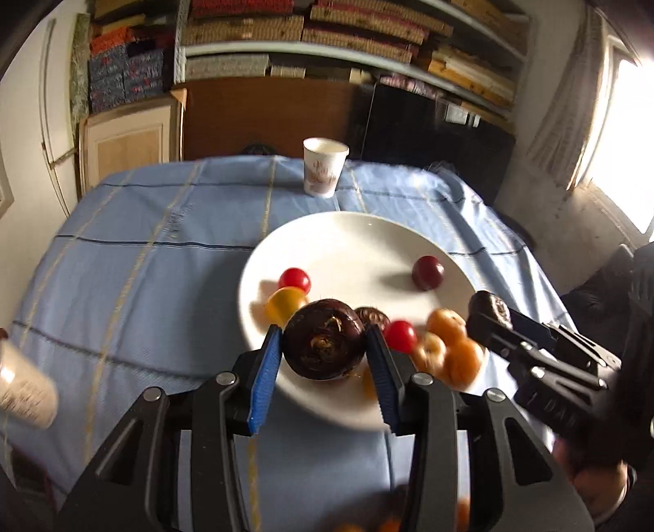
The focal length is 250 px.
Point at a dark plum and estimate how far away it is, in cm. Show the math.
Position in the image: (426, 272)
Edges: (427, 255), (427, 291)
Apparent span = 291 − 255 = 36 px
True span ≈ 4.1 cm
Distance from the camera = focal length × true span ÷ apparent span = 250 × 4.1 ÷ 36 = 28.5 cm
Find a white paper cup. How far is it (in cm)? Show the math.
Position in the image: (323, 167)
Edges: (303, 167), (342, 167)
Apparent span = 342 − 303 = 39 px
True span ≈ 6.2 cm
Distance from the camera = focal length × true span ÷ apparent span = 250 × 6.2 ÷ 39 = 39.7 cm
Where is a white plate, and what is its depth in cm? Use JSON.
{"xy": [348, 237], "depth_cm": 31.5}
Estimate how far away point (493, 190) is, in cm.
126.7
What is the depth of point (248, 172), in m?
0.430
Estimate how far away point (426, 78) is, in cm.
92.5
